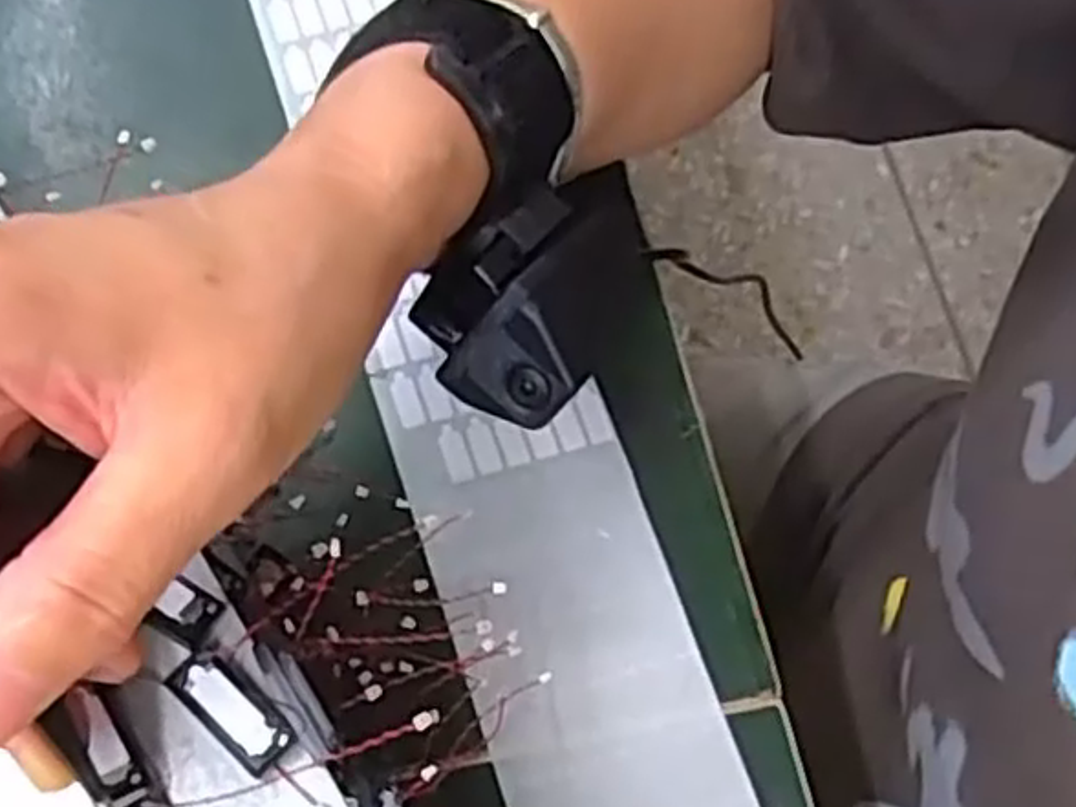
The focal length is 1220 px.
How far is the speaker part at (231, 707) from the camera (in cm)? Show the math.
Edge pixels: (185, 662), (279, 761)
True size ≈ 2.7 cm
Apparent size = √((279 − 185)² + (761 − 662)²) = 137 px
Distance from the camera = focal length × true size / apparent size = 1220 × 2.7 / 137 = 24.0 cm
